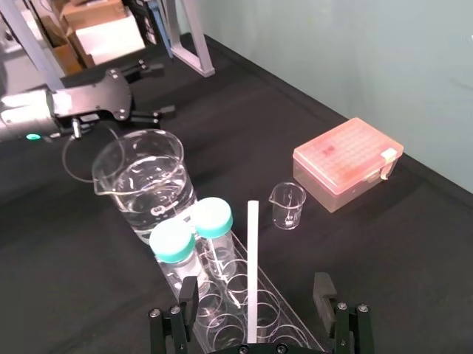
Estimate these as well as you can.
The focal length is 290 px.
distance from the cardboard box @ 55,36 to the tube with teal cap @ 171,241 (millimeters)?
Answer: 2160 mm
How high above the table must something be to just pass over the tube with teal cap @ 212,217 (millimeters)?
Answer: 123 mm
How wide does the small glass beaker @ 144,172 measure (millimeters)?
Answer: 110 mm
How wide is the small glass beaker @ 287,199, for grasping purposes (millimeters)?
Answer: 39 mm
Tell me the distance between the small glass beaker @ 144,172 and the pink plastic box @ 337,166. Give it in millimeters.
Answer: 233 mm
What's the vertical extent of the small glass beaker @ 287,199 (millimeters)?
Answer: 49 mm
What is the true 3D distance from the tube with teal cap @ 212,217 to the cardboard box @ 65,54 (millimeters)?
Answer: 2113 mm
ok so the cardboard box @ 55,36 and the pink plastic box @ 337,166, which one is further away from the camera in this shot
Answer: The cardboard box
